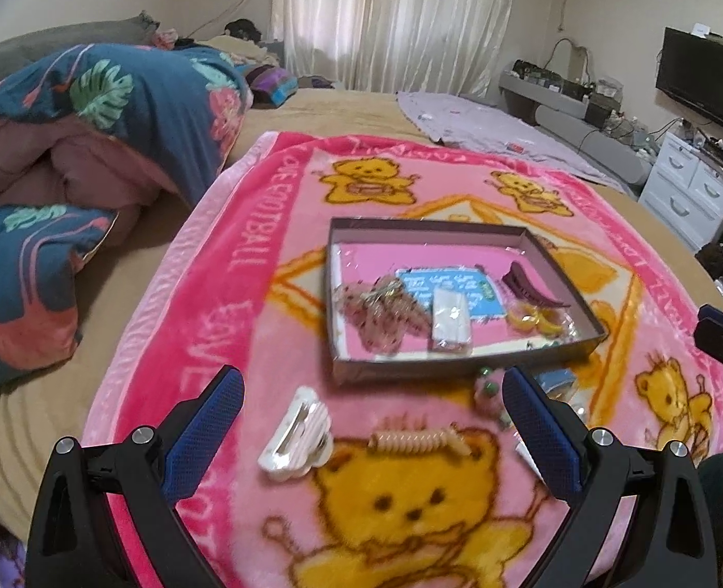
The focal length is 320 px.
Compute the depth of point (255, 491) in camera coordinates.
7.7 in

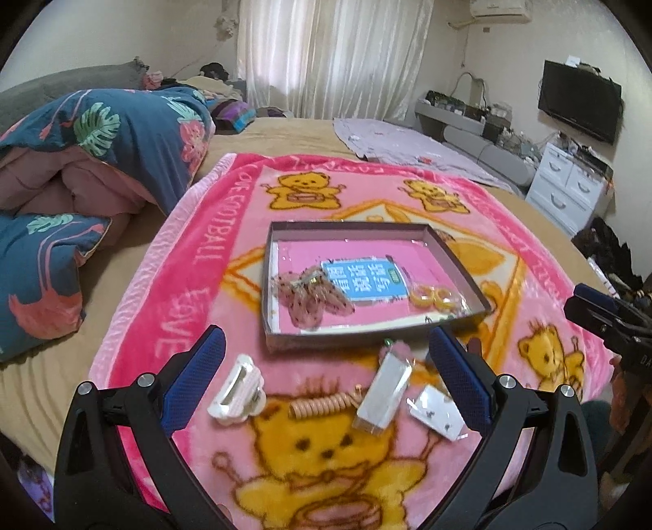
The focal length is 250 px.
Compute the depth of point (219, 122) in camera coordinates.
41.7 in

